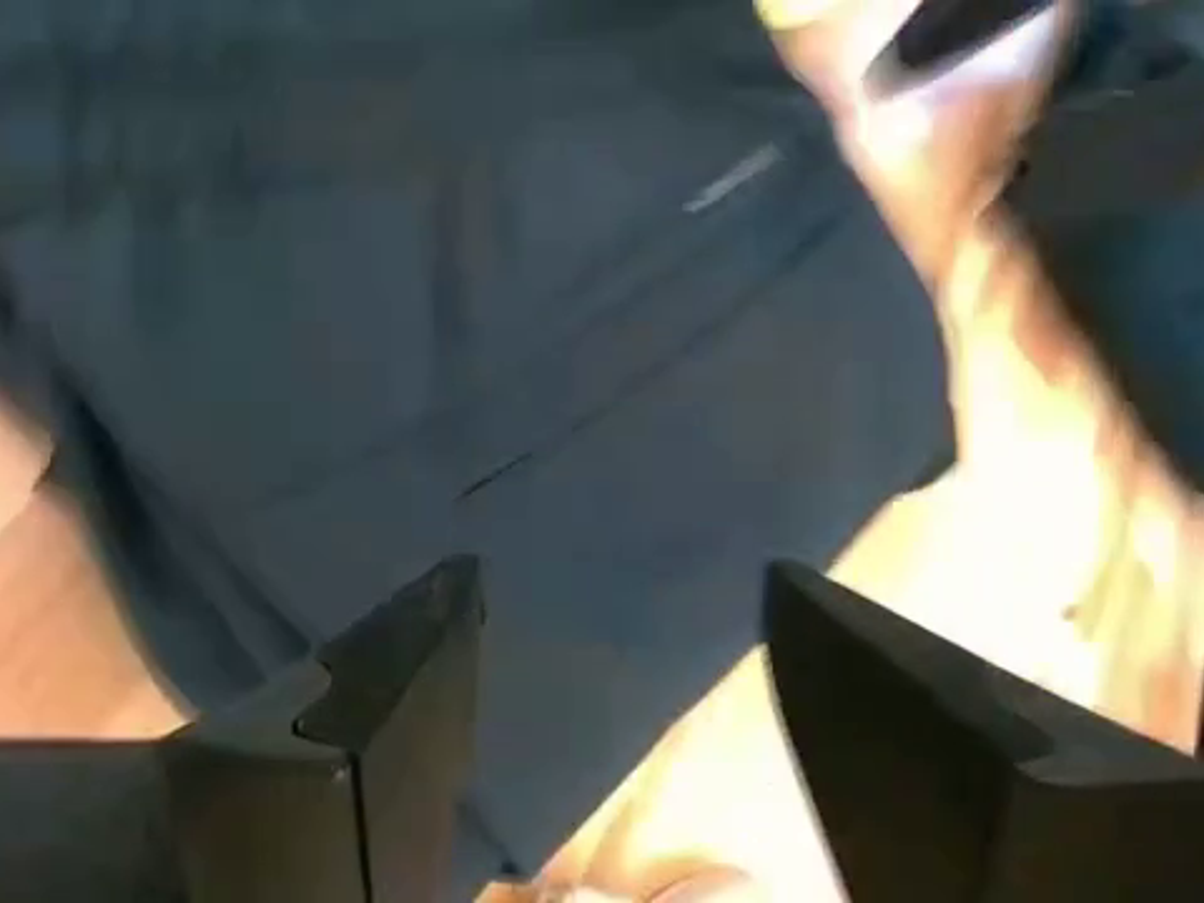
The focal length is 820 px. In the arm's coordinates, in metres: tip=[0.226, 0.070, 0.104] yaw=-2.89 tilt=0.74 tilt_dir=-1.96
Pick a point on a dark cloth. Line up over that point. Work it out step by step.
Dark cloth: pixel (427, 284)
Where the gripper would land: (365, 622)
Error right in the picture ~ -0.006 m, after correcting for the viewing angle (in raw pixels, the point is right of the landing spot)
Error up in the picture ~ 0.069 m
Picture right, in the arm's axes = (cos(yaw), sin(yaw)) = (cos(-2.89), sin(-2.89)) = (-0.969, -0.249)
Picture up, in the arm's axes = (-sin(yaw), cos(yaw)) = (0.249, -0.969)
Move = error right * picture right + error up * picture up = -0.006 * (-0.969, -0.249) + 0.069 * (0.249, -0.969) = (0.023, -0.065) m
New position = tip + move = (0.226, 0.070) + (0.023, -0.065) = (0.249, 0.005) m
Length of the move = sqrt(0.023**2 + (-0.065)**2) = 0.069 m
Lined up before the move (within 0.02 m)? 0.069 >= 0.02, so no
